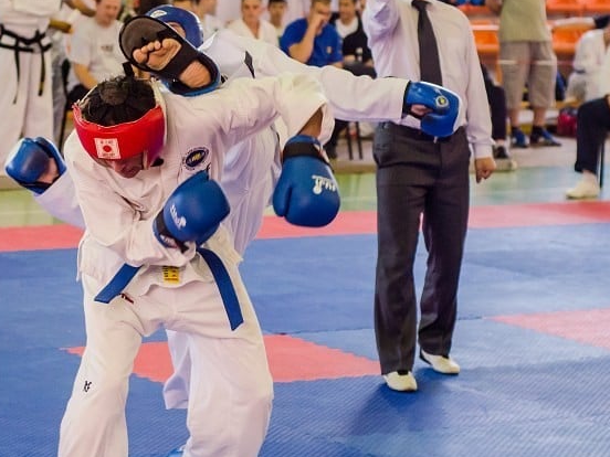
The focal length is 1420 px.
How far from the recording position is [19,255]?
890 centimetres

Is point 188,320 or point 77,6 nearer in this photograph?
point 188,320

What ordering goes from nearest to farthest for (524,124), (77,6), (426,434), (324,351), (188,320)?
(188,320), (426,434), (324,351), (77,6), (524,124)

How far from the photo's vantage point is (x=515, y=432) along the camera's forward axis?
17.5 ft

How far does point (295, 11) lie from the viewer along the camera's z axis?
1828 centimetres

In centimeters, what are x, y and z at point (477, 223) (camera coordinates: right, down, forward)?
(128, -4, 1062)

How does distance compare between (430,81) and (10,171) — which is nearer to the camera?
(10,171)

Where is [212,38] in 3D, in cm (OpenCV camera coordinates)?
(-30, -62, 464)

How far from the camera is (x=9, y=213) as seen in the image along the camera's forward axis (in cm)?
1069

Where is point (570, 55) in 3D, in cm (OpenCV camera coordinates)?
(350, -228, 1899)

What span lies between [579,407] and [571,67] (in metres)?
13.7

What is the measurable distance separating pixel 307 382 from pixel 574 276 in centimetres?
312

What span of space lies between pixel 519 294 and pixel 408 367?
2.29 meters

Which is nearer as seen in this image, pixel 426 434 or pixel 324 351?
pixel 426 434

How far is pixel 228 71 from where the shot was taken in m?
4.58

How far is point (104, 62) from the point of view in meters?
12.5

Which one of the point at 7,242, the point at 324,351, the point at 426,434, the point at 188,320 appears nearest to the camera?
the point at 188,320

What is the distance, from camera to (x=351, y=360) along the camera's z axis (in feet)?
21.2

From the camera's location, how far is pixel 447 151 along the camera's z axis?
5.95 meters

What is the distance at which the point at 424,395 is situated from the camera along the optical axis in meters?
5.86

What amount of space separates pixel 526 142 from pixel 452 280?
10084 mm

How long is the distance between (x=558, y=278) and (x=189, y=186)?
17.1 feet

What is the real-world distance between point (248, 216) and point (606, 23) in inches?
528
